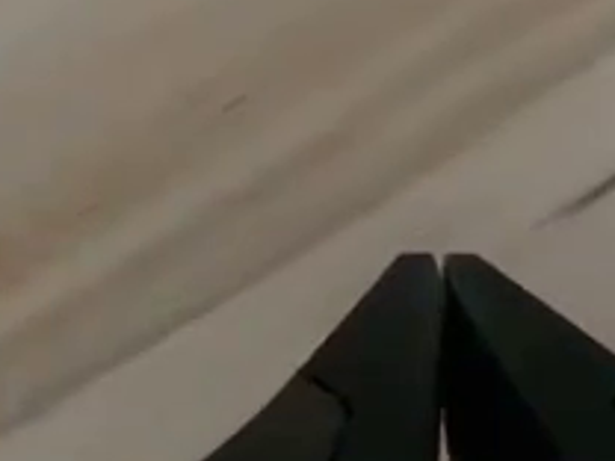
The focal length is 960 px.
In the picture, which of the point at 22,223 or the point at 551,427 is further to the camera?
the point at 22,223

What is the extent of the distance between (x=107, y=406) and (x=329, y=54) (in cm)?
8.3

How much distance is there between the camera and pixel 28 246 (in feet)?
0.65

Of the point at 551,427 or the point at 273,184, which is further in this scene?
the point at 273,184

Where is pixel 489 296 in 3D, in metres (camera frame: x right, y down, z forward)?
(0.018, 0.006, 0.093)

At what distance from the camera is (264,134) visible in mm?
195

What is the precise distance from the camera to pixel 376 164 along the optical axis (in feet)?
0.63

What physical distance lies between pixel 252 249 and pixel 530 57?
69mm

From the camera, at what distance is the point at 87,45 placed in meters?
0.20

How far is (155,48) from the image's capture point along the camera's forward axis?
199 millimetres

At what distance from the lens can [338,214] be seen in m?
0.19

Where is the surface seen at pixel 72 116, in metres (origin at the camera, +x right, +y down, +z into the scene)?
(-0.048, -0.024, 0.199)

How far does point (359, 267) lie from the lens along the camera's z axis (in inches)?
7.56

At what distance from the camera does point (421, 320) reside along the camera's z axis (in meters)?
0.09

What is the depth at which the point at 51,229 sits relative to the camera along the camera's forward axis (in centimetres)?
19.8

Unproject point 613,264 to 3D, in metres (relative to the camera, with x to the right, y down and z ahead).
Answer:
(0.061, 0.007, 0.187)

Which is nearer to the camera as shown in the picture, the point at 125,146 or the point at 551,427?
the point at 551,427

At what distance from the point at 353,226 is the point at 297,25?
4.3cm

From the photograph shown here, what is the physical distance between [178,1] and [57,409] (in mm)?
86

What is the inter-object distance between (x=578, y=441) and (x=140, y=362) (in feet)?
0.46
